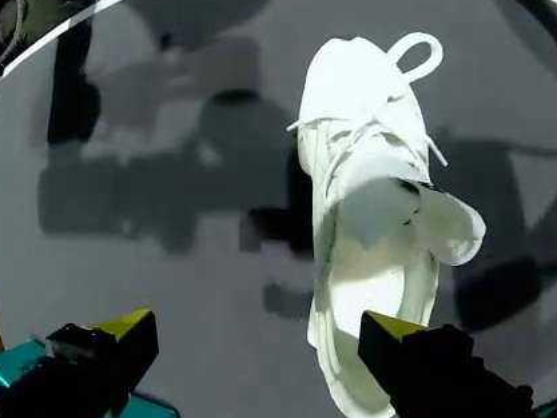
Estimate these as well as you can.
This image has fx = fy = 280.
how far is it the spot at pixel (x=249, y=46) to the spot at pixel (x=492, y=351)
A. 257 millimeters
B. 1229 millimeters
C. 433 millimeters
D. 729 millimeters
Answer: C. 433 millimeters
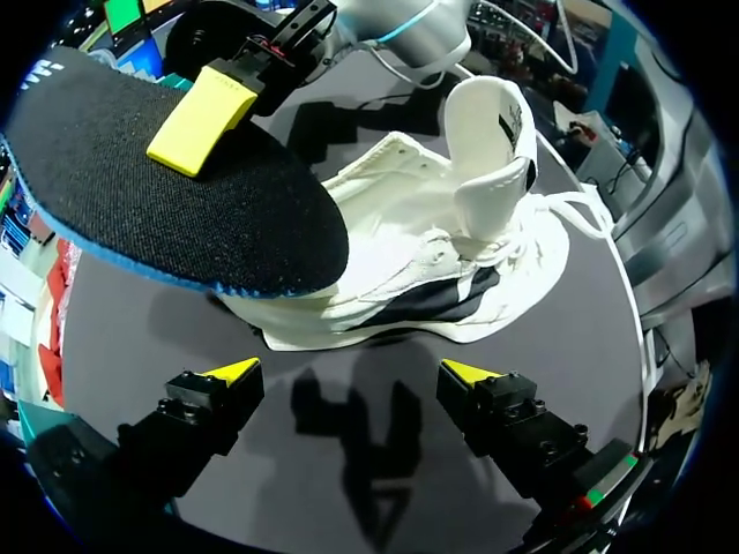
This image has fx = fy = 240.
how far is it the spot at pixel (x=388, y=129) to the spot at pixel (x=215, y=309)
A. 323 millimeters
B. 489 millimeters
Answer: A. 323 millimeters
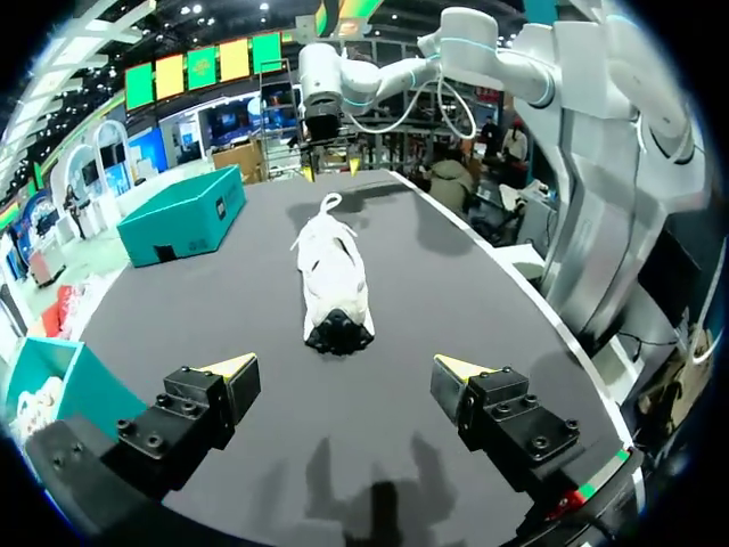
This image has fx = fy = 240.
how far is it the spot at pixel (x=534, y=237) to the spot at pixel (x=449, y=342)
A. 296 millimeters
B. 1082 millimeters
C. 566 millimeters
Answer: B. 1082 millimeters
